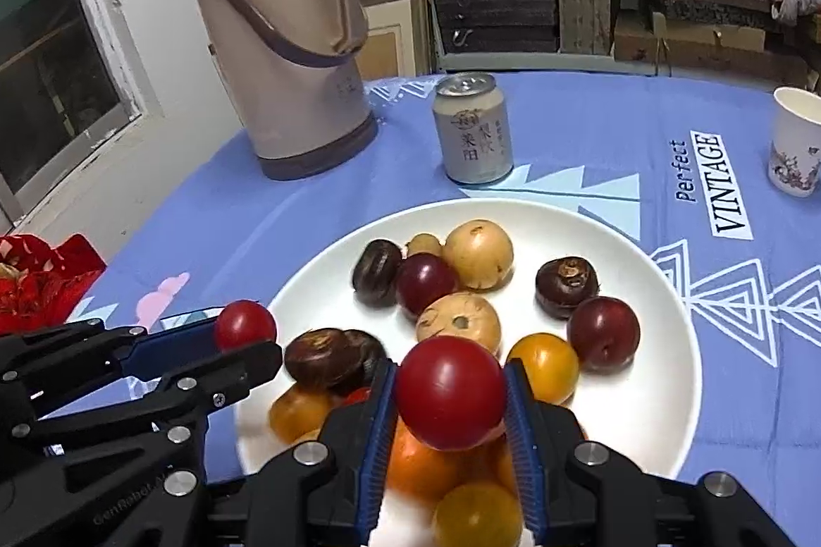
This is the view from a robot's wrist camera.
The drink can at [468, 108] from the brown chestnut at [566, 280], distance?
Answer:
17.3 centimeters.
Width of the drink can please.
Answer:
6.1 centimeters.
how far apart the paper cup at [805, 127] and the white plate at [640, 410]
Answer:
28.1 centimeters.
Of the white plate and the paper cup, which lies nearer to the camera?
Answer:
The white plate.
